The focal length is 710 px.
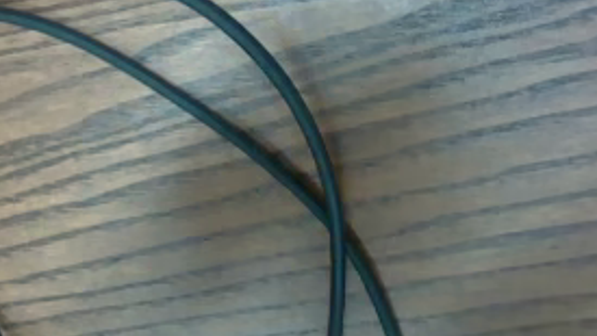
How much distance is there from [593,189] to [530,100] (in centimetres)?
2.9

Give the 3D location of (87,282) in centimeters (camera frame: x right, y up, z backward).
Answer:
(-6.6, -3.6, -21.1)

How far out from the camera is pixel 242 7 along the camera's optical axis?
19.7cm

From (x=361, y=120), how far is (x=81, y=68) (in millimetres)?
82

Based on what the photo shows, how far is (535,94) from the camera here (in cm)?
19.4

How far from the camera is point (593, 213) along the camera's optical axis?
0.646 feet

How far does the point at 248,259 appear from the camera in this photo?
206 mm

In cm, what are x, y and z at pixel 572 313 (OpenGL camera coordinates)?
(7.5, -4.1, -20.1)

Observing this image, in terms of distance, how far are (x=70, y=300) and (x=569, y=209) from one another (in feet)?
0.483

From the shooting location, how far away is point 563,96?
194 mm

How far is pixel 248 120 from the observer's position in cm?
20.1

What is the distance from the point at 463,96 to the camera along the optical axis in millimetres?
196

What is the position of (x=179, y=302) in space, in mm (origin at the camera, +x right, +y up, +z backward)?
(-37, -41, -210)

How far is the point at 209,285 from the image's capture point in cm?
20.8

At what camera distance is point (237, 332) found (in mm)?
209

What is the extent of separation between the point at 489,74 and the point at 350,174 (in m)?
0.044

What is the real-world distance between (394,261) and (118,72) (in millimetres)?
96

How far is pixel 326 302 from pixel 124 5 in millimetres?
103
